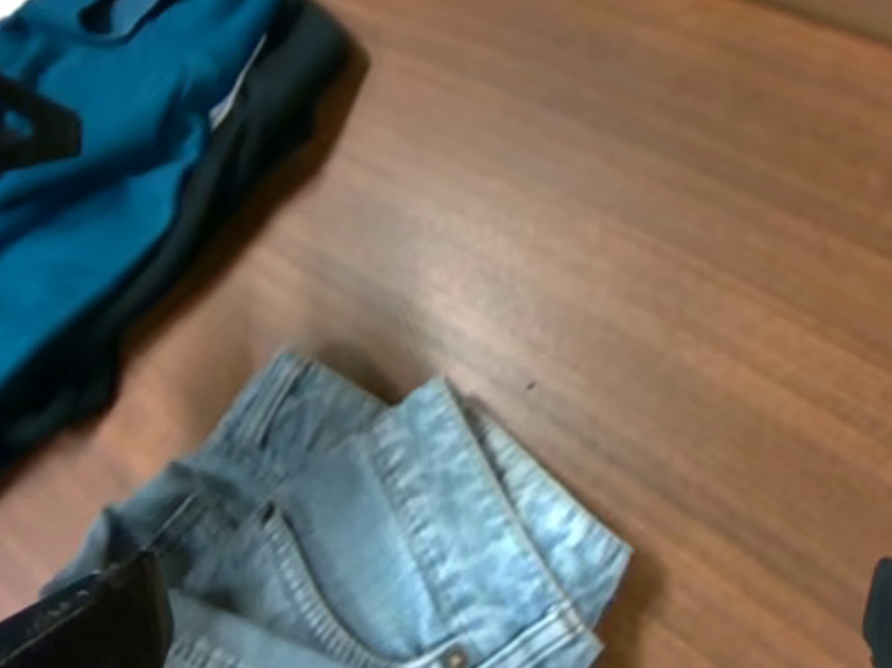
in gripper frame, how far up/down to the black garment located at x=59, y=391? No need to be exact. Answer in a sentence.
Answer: Shift 12 cm down.
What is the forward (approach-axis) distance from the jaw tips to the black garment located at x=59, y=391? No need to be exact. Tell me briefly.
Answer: About 27 cm along the axis.
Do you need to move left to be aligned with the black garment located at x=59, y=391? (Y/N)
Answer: Y
